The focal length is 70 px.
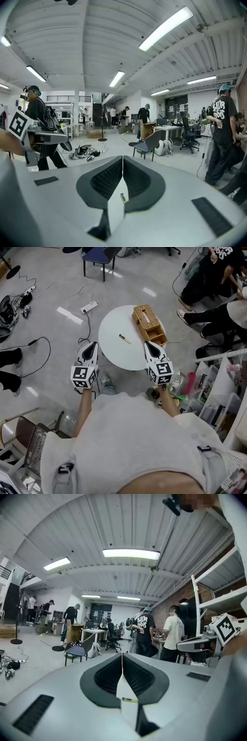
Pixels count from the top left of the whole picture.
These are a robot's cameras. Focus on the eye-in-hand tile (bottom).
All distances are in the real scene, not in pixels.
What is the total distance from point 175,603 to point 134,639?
78.86 inches

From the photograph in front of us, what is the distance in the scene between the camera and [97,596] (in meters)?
3.680

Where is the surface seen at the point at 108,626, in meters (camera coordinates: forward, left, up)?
(2.877, 0.592, -0.361)

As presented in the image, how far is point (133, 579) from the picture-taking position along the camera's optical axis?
2701mm

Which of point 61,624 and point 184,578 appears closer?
point 184,578

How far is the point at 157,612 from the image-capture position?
3992mm

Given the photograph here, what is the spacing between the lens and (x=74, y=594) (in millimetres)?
3575

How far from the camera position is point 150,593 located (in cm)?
362.0

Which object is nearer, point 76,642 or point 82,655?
point 82,655

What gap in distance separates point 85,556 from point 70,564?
2.540 ft

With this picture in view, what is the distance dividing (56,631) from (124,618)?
3.916 meters

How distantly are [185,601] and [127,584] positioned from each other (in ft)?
8.149

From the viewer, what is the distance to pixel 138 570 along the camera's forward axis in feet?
6.351

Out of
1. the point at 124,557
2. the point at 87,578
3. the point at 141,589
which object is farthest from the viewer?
the point at 141,589

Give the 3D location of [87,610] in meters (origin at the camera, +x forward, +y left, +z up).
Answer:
(4.933, 2.600, 0.546)

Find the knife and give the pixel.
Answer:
(129, 700)

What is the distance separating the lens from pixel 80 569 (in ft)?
6.898

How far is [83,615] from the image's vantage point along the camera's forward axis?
4624 millimetres
